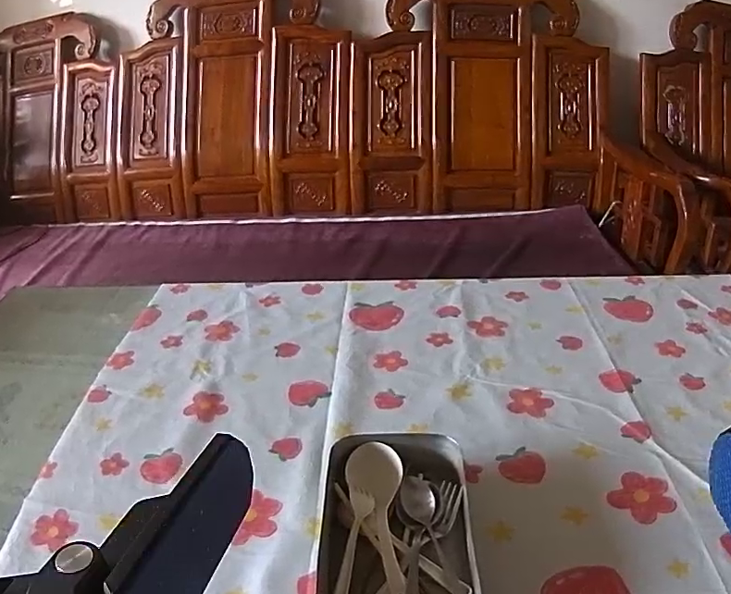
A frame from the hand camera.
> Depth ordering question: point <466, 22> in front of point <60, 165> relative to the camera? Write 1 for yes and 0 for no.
1
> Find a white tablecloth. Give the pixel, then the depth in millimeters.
<576, 387>, 654 millimetres
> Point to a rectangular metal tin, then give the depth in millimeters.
<402, 542>, 460 millimetres
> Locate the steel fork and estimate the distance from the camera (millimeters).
<448, 501>, 497 millimetres
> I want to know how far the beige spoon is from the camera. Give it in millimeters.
518
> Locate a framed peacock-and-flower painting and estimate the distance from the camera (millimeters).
Not in frame.
